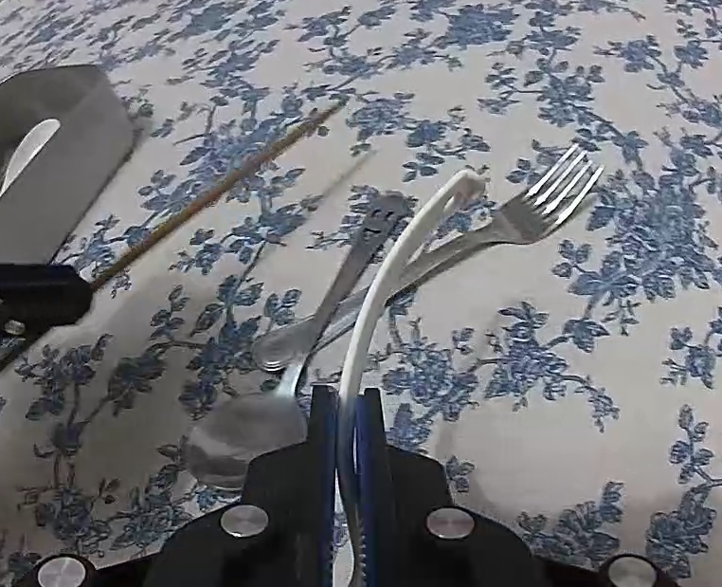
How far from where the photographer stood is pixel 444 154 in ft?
0.979

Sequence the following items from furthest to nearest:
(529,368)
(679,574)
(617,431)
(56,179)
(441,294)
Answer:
(56,179), (441,294), (529,368), (617,431), (679,574)

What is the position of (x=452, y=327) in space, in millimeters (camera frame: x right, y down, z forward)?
(37, 14, 237)

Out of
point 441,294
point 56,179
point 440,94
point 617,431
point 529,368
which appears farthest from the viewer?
point 440,94

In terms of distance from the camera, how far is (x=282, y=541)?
79mm

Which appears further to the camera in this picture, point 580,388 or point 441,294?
point 441,294

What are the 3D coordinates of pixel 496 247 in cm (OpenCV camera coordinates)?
(6.1, -2.1, 25.7)

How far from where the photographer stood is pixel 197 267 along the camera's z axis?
0.280 metres

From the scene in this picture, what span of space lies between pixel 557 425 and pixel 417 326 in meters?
0.071

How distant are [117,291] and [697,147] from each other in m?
0.317

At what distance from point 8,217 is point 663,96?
0.379m

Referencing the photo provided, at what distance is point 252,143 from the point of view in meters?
0.331

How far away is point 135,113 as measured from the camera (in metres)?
0.377

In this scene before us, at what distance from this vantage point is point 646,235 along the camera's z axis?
0.809ft

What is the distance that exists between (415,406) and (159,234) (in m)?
0.163

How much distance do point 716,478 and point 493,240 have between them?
0.466 ft

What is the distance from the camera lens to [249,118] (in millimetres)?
348

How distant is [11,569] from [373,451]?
0.658 ft

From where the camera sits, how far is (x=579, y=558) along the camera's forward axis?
0.174 m

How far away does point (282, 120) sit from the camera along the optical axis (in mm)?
339

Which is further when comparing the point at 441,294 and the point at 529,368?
the point at 441,294

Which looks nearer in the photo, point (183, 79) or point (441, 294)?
point (441, 294)

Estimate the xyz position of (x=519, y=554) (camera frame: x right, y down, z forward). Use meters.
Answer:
(0.022, 0.037, 0.075)
